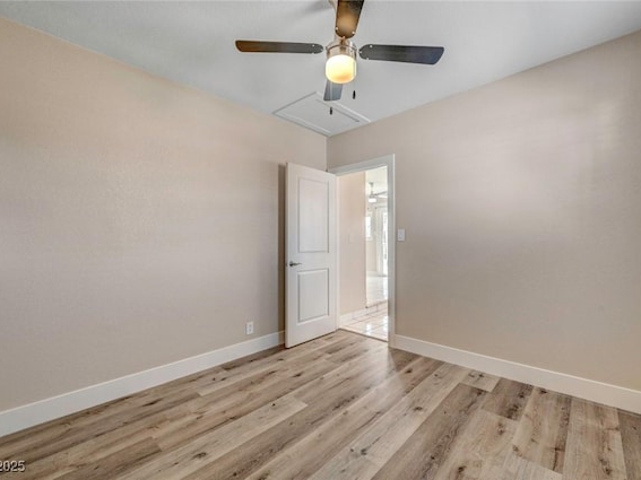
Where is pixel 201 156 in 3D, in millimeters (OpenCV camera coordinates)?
(-1104, -783, 2713)

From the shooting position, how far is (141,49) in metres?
2.14

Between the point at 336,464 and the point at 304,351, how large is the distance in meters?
1.56

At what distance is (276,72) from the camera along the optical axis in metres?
2.42

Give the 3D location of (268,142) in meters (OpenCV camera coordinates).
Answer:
(-0.57, -1.08, 3.22)

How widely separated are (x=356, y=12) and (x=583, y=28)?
5.40 feet

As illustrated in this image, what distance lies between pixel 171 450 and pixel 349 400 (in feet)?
3.86

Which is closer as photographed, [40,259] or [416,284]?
[40,259]

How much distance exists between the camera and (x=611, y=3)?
1.71 meters

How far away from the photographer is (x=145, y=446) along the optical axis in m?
1.70

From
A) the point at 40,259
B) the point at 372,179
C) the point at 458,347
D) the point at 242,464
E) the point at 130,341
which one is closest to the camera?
the point at 242,464

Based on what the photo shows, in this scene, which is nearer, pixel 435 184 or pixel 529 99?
pixel 529 99

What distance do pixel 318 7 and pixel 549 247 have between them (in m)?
2.40

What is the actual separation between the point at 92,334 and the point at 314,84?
2678 mm

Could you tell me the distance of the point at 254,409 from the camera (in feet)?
6.72

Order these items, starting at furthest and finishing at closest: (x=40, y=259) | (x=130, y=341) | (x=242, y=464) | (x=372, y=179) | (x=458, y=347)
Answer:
(x=372, y=179)
(x=458, y=347)
(x=130, y=341)
(x=40, y=259)
(x=242, y=464)

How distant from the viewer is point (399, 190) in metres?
3.13

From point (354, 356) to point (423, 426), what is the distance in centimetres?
114

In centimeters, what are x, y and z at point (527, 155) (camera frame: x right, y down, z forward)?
(171, -70, 237)

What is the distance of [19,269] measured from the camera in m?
1.87

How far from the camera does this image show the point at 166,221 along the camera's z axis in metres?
2.48

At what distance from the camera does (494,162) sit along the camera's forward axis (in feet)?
8.33

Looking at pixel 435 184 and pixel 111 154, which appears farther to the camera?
pixel 435 184
